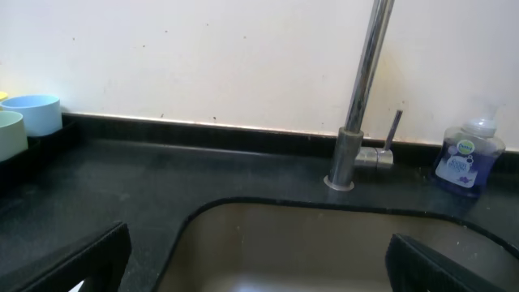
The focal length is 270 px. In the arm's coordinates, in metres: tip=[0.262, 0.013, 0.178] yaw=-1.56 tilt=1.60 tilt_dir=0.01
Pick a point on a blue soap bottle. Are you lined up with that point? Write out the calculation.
Blue soap bottle: at (466, 159)
Where the gripper would land if lowered vertically: below the picture
Gap right in the picture ≈ 0.321 m
Gap up in the picture ≈ 0.290 m
Picture right, in the arm's axes = (cos(yaw), sin(yaw)) = (cos(-1.56), sin(-1.56)) = (0.011, -1.000)
Picture up, in the arm's axes = (-sin(yaw), cos(yaw)) = (1.000, 0.011)
Move = gap right × picture right + gap up × picture up = 0.321 × (0.011, -1.000) + 0.290 × (1.000, 0.011) = (0.294, -0.318) m
New position = tip + move = (0.262, 0.013) + (0.294, -0.318) = (0.556, -0.305) m
Distance to move = √(0.294² + (-0.318)²) = 0.433 m
Lined up (within 0.02 m)? 0.433 ≥ 0.02, so no
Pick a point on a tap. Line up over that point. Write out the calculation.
Tap: at (361, 97)
Where the gripper would land if lowered vertically: below the picture
Gap right in the picture ≈ 0.141 m
Gap up in the picture ≈ 0.298 m
Picture right, in the arm's axes = (cos(yaw), sin(yaw)) = (cos(-1.56), sin(-1.56)) = (0.011, -1.000)
Picture up, in the arm's axes = (-sin(yaw), cos(yaw)) = (1.000, 0.011)
Move = gap right × picture right + gap up × picture up = 0.141 × (0.011, -1.000) + 0.298 × (1.000, 0.011) = (0.300, -0.138) m
New position = tip + move = (0.262, 0.013) + (0.300, -0.138) = (0.562, -0.125) m
Distance to move = √(0.300² + (-0.138)²) = 0.330 m
Lined up before moving (within 0.02 m)? 0.330 ≥ 0.02, so no
